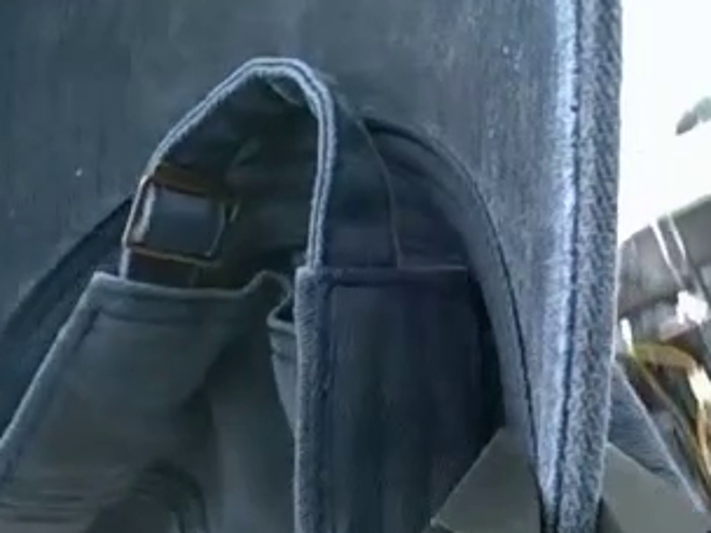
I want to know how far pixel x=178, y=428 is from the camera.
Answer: I'd say 18.0 centimeters.
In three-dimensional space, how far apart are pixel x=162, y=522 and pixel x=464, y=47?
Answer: Roughly 12.9 centimeters.
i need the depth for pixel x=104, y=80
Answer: That's 20.8 centimeters.
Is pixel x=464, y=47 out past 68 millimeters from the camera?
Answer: yes
